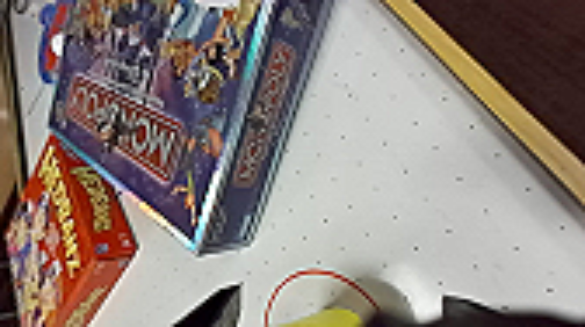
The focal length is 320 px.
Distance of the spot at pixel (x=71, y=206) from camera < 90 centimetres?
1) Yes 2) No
1) Yes

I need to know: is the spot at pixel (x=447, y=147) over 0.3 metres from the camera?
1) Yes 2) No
2) No

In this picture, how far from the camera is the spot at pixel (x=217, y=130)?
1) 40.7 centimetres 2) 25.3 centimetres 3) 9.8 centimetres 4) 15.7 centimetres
2) 25.3 centimetres

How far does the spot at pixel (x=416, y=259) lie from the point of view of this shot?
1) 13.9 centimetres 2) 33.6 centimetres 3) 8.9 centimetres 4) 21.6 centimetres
4) 21.6 centimetres

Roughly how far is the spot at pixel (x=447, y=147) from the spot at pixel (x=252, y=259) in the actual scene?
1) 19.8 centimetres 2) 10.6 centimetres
1) 19.8 centimetres

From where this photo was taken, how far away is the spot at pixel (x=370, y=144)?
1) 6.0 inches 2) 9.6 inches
2) 9.6 inches

